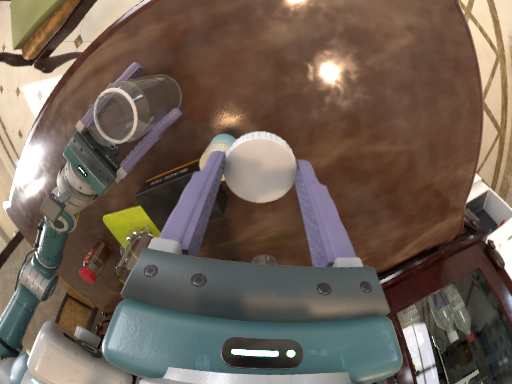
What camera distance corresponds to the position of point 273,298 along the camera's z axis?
0.174ft

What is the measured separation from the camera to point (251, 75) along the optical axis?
0.900ft

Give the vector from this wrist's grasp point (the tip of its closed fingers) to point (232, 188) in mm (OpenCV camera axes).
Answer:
(-22, 19, 0)

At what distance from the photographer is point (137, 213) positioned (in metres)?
0.412

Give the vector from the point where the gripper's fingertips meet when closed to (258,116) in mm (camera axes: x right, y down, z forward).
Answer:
(0, -93, 142)

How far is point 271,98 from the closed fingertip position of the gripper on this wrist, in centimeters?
17.3

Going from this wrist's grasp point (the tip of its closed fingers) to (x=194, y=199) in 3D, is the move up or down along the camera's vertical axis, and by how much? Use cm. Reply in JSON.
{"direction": "down", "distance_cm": 2.5}

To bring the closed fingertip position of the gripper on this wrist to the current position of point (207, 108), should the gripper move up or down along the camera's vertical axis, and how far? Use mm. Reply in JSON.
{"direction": "up", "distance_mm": 106}

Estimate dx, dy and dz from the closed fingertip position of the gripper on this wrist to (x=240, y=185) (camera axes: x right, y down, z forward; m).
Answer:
(-0.016, 0.017, -0.001)

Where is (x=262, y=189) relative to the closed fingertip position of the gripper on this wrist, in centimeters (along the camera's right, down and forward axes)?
(0.2, 2.0, 0.0)

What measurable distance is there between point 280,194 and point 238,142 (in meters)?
0.053

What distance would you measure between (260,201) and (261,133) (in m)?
0.055

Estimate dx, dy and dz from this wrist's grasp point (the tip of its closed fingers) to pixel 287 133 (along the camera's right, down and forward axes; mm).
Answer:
(46, -70, 155)

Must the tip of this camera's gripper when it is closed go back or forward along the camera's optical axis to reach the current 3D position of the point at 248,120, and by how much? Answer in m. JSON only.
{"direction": "forward", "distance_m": 0.145}

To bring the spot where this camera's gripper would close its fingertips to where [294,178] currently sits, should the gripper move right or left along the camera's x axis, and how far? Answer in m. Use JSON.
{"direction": "right", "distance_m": 0.026}

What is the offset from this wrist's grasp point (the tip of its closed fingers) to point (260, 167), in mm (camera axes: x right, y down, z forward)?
(0, 4, -10)

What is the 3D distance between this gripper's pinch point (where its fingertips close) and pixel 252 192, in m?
0.023

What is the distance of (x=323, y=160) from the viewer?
345mm

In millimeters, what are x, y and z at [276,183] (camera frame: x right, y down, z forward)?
(16, -7, 163)

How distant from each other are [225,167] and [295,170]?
0.053 meters
